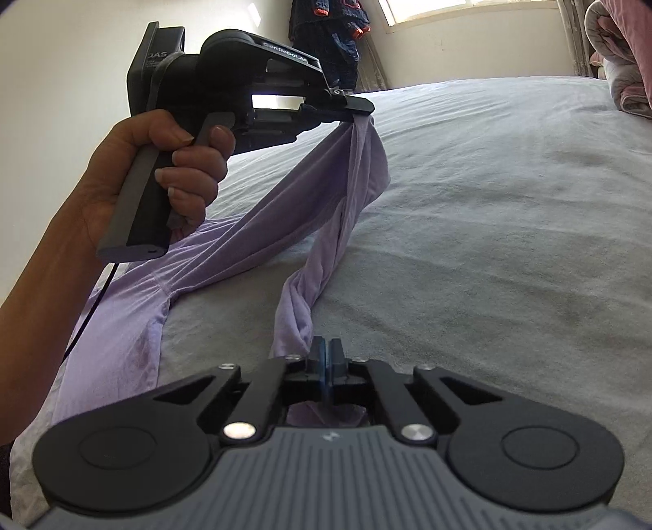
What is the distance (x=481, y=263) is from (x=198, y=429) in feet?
0.613

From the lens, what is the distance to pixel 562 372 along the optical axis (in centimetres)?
10.5

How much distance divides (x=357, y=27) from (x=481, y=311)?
2.422 meters

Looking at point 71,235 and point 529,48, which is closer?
point 71,235

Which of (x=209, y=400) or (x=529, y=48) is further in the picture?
(x=529, y=48)

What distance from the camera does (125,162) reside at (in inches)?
5.52

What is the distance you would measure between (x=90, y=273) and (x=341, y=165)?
20.7cm

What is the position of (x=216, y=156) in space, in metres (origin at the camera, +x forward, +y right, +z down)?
(0.160, -0.065, -0.066)

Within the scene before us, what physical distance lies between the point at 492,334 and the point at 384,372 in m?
0.086

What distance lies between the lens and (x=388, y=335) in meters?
0.168

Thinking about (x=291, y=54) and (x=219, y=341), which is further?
(x=219, y=341)

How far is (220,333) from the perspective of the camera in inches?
8.74

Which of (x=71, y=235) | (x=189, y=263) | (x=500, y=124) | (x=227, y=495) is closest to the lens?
(x=227, y=495)

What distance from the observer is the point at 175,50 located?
0.470 feet

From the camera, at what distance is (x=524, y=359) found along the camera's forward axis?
4.73 inches

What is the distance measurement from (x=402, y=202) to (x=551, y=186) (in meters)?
0.151

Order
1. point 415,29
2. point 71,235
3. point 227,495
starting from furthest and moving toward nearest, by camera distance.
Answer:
point 415,29
point 71,235
point 227,495

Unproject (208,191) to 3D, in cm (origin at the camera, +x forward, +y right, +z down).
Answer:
(15.9, -6.8, -4.5)

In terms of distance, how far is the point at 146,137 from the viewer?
141 mm

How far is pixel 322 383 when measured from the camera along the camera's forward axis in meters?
0.094

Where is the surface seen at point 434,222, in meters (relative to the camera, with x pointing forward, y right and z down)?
(0.241, 0.089, -0.040)

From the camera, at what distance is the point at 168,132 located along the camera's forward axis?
0.140 meters

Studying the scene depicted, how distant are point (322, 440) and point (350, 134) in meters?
0.222
